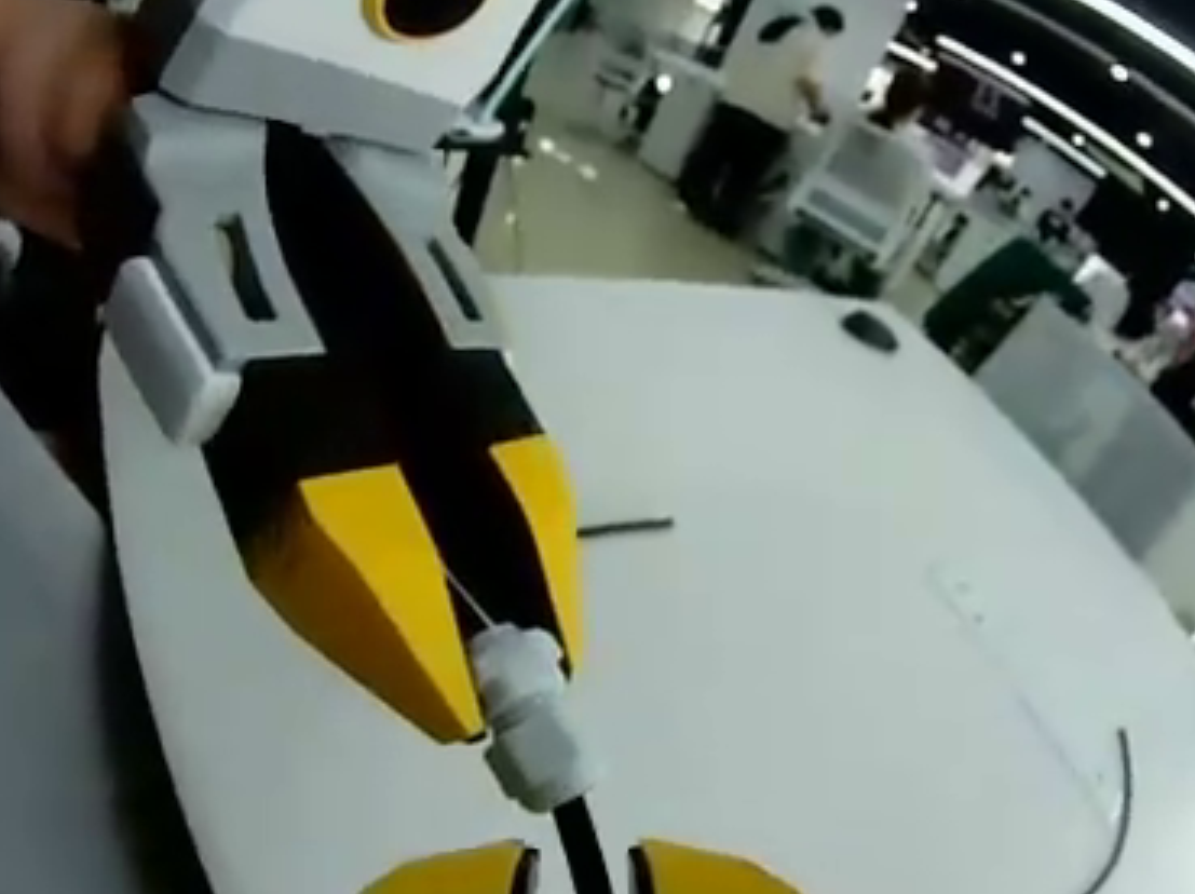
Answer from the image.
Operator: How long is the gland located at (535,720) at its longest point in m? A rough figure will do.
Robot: 0.03
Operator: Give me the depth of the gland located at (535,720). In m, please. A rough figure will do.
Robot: 0.11
